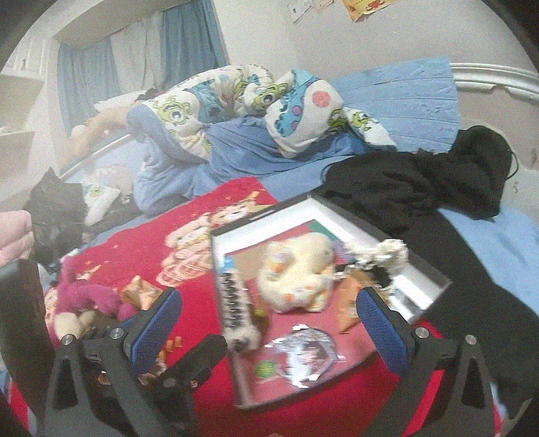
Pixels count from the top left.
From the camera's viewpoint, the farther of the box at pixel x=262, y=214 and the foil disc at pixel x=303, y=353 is the box.
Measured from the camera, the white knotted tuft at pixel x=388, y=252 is 18.1 centimeters away.
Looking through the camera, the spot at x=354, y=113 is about 77.9 centimeters away.
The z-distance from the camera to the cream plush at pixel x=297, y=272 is 21.1 centimeters.
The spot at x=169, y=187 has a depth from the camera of 81.2 centimeters.
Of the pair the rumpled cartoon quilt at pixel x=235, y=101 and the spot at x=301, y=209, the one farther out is the rumpled cartoon quilt at pixel x=235, y=101.
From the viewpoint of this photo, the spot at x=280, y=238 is 35.1 centimeters away.
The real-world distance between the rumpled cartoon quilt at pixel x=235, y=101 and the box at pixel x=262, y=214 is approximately 93.9 centimeters.
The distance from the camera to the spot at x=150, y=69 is 126.8 centimeters.
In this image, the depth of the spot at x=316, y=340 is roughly 16.9 centimeters.
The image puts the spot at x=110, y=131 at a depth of 98.8 centimeters.
